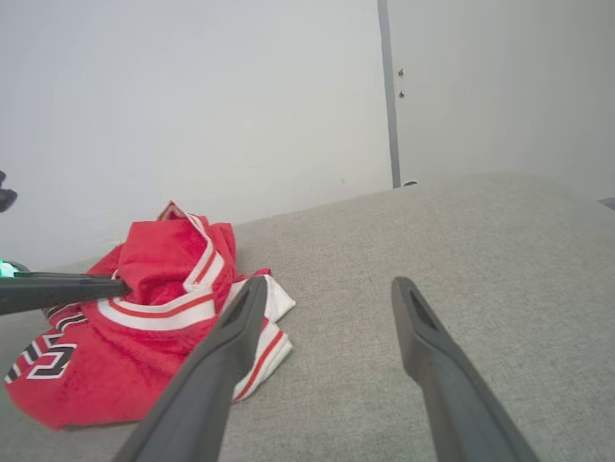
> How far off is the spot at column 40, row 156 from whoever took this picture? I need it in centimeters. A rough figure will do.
roughly 56 centimeters
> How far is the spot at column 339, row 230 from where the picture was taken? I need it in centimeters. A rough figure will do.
roughly 36 centimeters
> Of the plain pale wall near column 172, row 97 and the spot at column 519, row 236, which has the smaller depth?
the spot at column 519, row 236
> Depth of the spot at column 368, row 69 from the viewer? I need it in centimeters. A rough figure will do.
roughly 54 centimeters
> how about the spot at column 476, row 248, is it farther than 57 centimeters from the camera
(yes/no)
no
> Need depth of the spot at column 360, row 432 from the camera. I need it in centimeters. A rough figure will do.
roughly 17 centimeters
